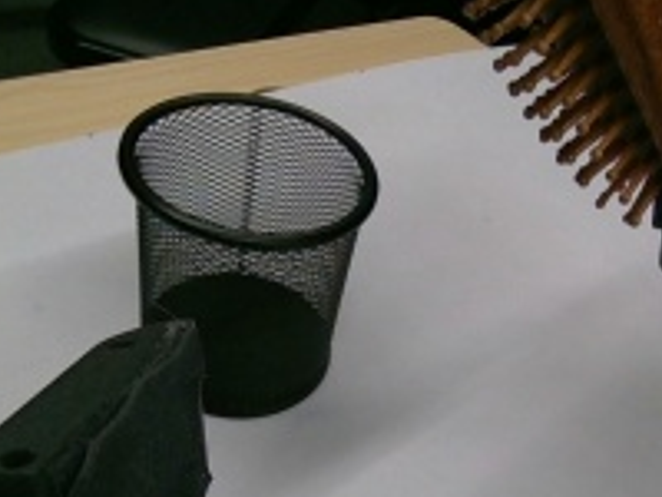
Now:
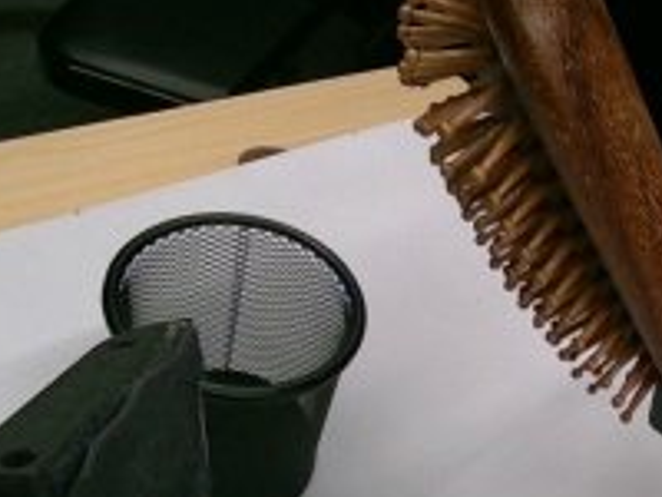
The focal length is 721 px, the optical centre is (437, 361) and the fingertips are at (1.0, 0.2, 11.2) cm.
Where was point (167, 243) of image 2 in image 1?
[176, 121]
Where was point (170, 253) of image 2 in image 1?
[179, 132]
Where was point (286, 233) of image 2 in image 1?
[298, 114]
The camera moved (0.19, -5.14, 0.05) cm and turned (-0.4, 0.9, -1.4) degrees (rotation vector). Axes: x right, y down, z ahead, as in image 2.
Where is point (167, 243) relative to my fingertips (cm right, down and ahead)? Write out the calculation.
Same point in image 1: (176, 121)
Lens distortion: small
Without the rotation = (176, 121) rotated by (0.4, -0.9, 1.4) degrees = (169, 107)
Shift in y = 107 − 243 = -136 px
Pixels from centre = 107 − 361 = -254 px
Depth = (focal length × move down − pixels from centre × move ahead) ÷ shift = (721 × (-5.14) − (-254) × 0.05) ÷ (-136) = (-3705.94 − (-12.7)) ÷ (-136) = -3693.24 ÷ (-136) = 27.2 cm
Right of the camera = (x − centre x) × depth ÷ focal length = (167 − 437) × 27.2 ÷ 721 = -10.2 cm
Down from the camera = (y − centre y) × depth ÷ focal length = (243 − 361) × 27.2 ÷ 721 = -4.5 cm
Offset = (right, down, depth) − fingertips = (-10.2, -4.5, 27.2) − (1.0, 0.2, 11.2) = (-11.2, -4.7, 16.0) cm
Would closing now pinch that exact spot? no
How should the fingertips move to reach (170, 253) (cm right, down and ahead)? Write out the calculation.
Same point in image 1: (179, 132)
Lens distortion: small
Without the rotation = (179, 132) rotated by (0.4, -0.9, 1.4) degrees = (171, 119)
Shift in y = 119 − 253 = -134 px
Pixels from centre = 119 − 361 = -242 px
Depth = (focal length × move down − pixels from centre × move ahead) ÷ shift = (721 × (-5.14) − (-242) × 0.05) ÷ (-134) = (-3705.94 − (-12.1)) ÷ (-134) = -3693.84 ÷ (-134) = 27.6 cm
Right of the camera = (x − centre x) × depth ÷ focal length = (170 − 437) × 27.6 ÷ 721 = -10.2 cm
Down from the camera = (y − centre y) × depth ÷ focal length = (253 − 361) × 27.6 ÷ 721 = -4.1 cm
Offset = (right, down, depth) − fingertips = (-10.2, -4.1, 27.6) − (1.0, 0.2, 11.2) = (-11.2, -4.3, 16.4) cm
Would closing now pinch that exact spot? no
